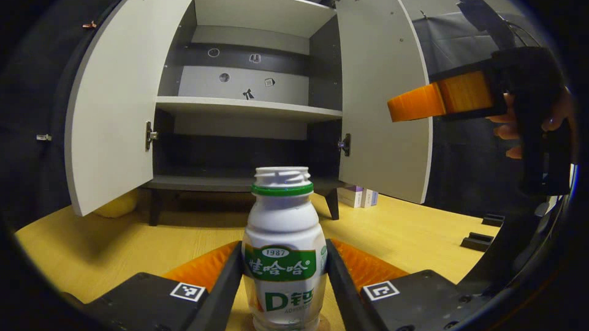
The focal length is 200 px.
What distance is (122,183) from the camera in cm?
22.7

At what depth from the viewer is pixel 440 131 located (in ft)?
3.050

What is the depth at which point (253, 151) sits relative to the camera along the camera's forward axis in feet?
2.291

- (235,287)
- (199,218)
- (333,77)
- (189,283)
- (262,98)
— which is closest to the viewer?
(189,283)

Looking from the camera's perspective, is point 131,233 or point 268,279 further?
point 131,233

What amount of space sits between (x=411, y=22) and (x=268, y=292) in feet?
1.663

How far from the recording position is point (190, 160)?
0.633 meters

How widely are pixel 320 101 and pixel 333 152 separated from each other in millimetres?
233

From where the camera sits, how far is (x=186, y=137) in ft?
1.995

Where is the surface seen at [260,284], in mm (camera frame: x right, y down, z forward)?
(-21, 89, 104)

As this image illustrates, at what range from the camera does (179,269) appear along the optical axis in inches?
3.48

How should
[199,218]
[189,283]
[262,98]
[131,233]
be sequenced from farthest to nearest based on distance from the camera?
[262,98], [199,218], [131,233], [189,283]

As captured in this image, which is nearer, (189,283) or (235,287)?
(189,283)

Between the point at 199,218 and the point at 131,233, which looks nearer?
the point at 131,233

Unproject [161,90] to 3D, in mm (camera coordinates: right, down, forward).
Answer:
(-340, -211, 383)

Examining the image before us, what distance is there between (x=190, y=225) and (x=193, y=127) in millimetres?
381

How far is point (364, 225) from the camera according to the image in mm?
520

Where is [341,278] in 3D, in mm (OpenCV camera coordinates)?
(27, 72, 90)

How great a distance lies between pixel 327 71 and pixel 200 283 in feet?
2.266

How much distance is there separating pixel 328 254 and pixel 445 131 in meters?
1.206

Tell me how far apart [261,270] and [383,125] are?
1.241ft

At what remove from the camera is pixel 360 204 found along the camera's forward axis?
664mm

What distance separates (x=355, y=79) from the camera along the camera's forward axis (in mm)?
439
